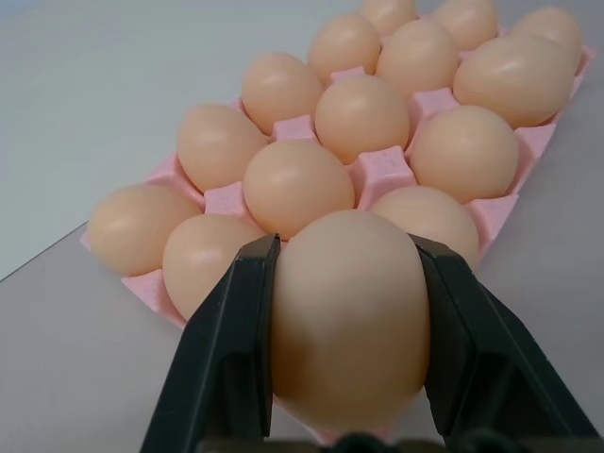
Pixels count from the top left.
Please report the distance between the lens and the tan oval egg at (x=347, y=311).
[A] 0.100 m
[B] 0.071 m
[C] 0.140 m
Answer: B
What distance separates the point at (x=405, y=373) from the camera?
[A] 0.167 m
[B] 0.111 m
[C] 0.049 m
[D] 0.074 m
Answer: D
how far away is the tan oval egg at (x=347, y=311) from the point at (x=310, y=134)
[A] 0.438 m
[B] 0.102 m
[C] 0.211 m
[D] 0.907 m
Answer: B
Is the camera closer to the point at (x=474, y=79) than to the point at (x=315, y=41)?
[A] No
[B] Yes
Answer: B
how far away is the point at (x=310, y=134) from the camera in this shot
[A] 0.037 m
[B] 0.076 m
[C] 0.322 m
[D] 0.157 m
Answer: D
